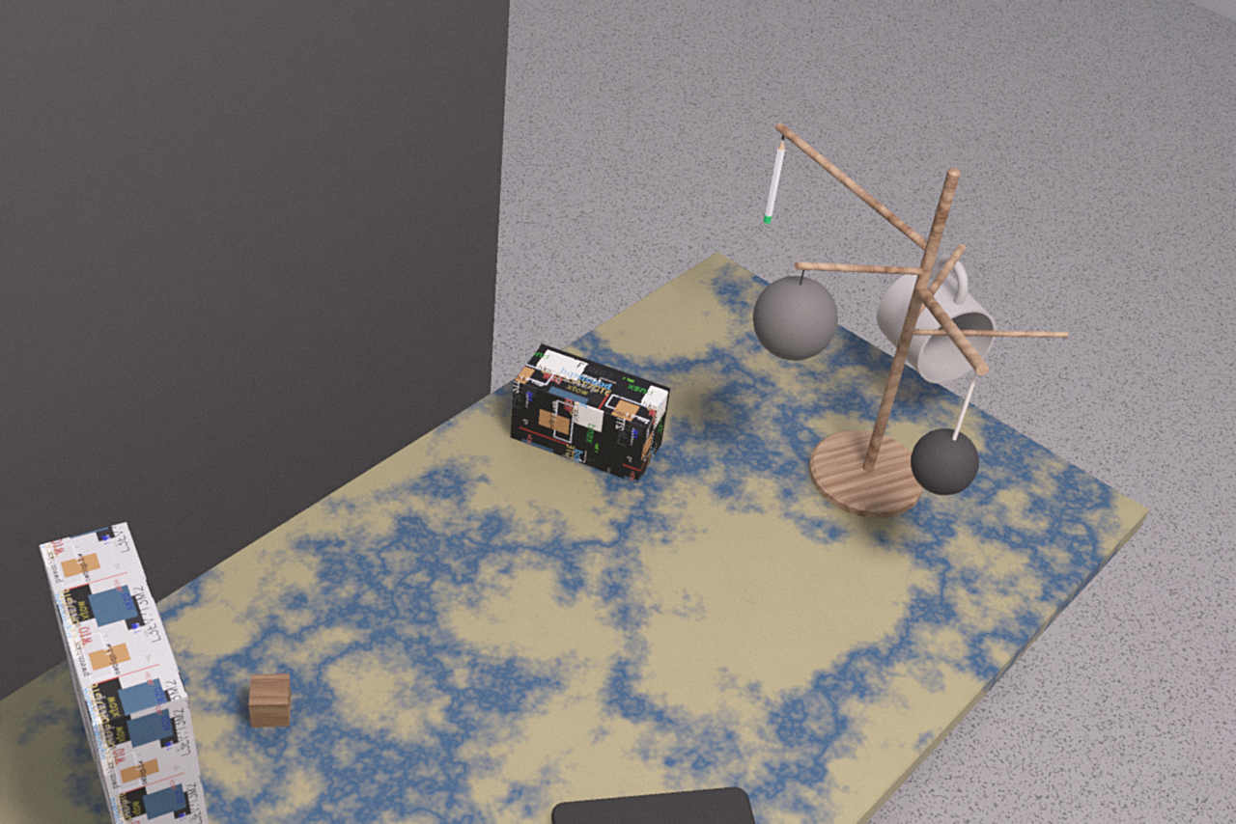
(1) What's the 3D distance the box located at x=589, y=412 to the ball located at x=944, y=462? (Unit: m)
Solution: 0.3
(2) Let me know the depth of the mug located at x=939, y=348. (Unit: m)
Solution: 1.5
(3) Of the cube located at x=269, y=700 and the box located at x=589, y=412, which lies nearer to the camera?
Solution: cube
